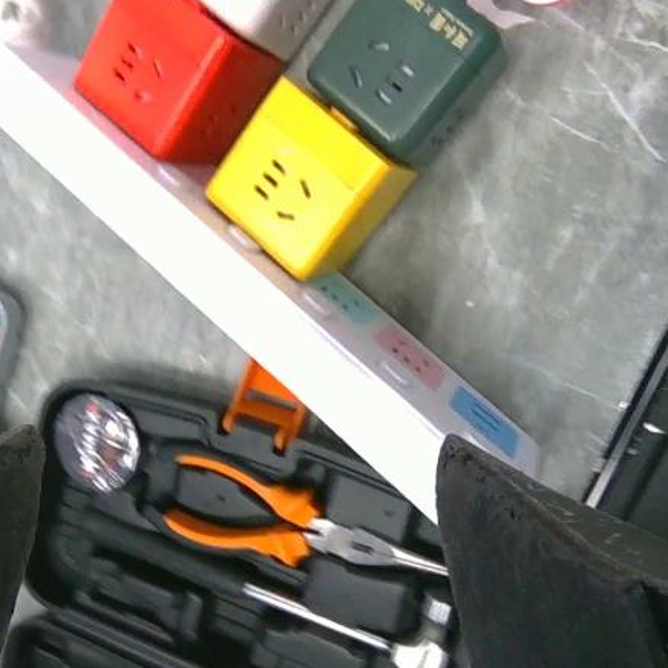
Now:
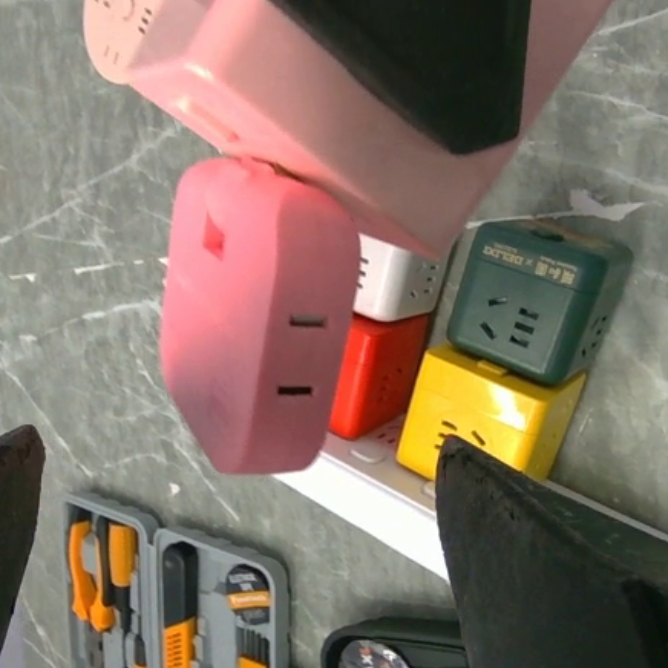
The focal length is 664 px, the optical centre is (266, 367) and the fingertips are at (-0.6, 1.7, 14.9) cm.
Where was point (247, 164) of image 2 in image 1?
out of view
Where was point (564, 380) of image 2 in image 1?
[408, 159]
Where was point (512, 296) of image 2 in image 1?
[395, 44]
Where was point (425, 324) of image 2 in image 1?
[273, 70]
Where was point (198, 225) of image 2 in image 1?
out of view
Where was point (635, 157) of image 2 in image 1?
out of view
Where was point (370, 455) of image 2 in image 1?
[178, 180]
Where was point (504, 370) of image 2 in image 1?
[355, 126]
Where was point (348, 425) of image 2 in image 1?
[162, 139]
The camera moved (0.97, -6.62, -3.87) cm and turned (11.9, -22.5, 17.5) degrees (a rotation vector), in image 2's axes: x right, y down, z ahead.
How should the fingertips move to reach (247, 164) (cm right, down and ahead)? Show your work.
Match in image 1: out of view, so can't triangulate
Depth by eye: about 13.0 cm
Right of the camera = (x - centre x) * depth / focal length = (247 - 266) * 13.0 / 664 = -0.4 cm
Down from the camera = (y - centre y) * depth / focal length = (164 - 367) * 13.0 / 664 = -4.0 cm
Offset = (right, down, depth) - fingertips = (-0.4, -4.0, 13.0) - (-0.6, 1.7, 14.9) = (0.2, -5.7, -1.9) cm
Between the fingers? no
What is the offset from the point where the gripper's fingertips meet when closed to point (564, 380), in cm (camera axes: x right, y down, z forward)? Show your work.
Match in image 1: (408, 159)
Lens distortion: small
Without the rotation = (408, 159) rotated by (-11.9, 22.5, -17.5) degrees = (641, 204)
Disparity in y = 204 - 380 = -176 px
Pixels from centre = 204 - 367 = -163 px
Depth = (focal length * move down - pixels from centre * move ahead) / disparity = (664 * (-6.62) - (-163) * (-3.87)) / (-176) = (-4395.68 - 630.81) / (-176) = -5026.49 / (-176) = 28.6 cm
Right of the camera = (x - centre x) * depth / focal length = (564 - 266) * 28.6 / 664 = 12.8 cm
Down from the camera = (y - centre y) * depth / focal length = (380 - 367) * 28.6 / 664 = 0.6 cm
Offset = (right, down, depth) - fingertips = (12.8, 0.6, 28.6) - (-0.6, 1.7, 14.9) = (13.4, -1.1, 13.7) cm
Between the fingers? no
